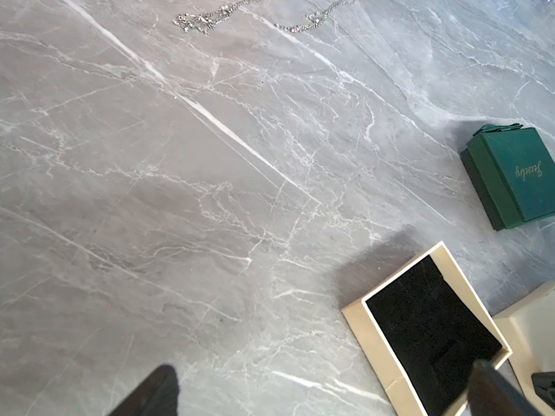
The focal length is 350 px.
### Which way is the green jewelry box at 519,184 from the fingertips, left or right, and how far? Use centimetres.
17.6 centimeters to the right

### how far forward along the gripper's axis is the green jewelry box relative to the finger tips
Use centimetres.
22.2 centimeters

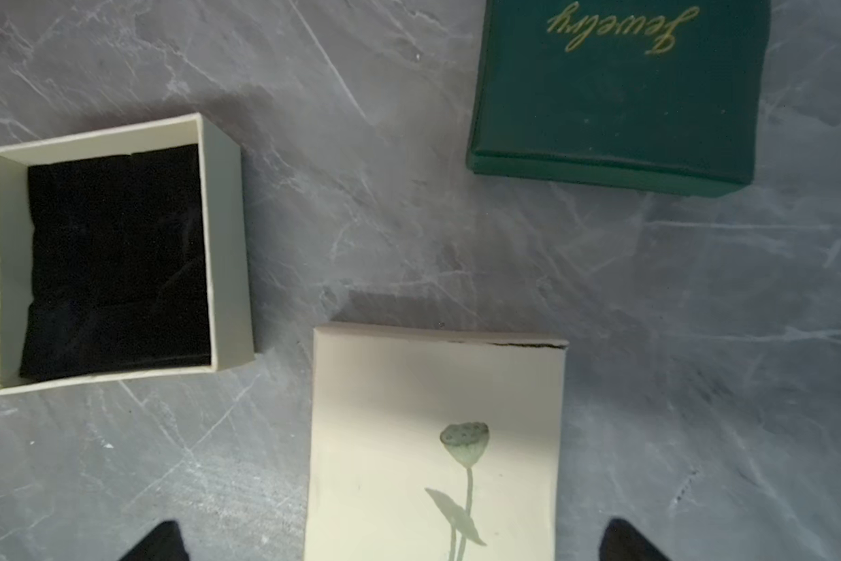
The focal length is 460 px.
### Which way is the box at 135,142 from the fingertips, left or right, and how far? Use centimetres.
9.7 centimeters to the left

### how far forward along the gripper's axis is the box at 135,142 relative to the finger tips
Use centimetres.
11.2 centimeters

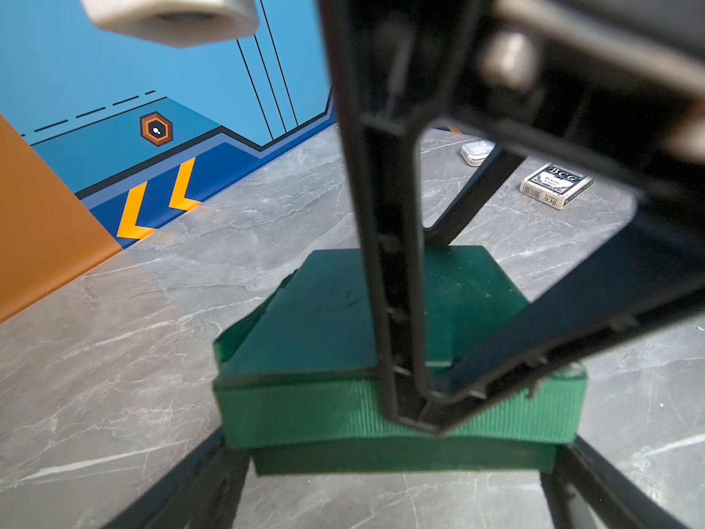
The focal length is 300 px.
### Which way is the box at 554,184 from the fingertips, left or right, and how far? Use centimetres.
22.9 centimeters to the right

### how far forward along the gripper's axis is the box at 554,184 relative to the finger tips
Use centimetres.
35.9 centimeters

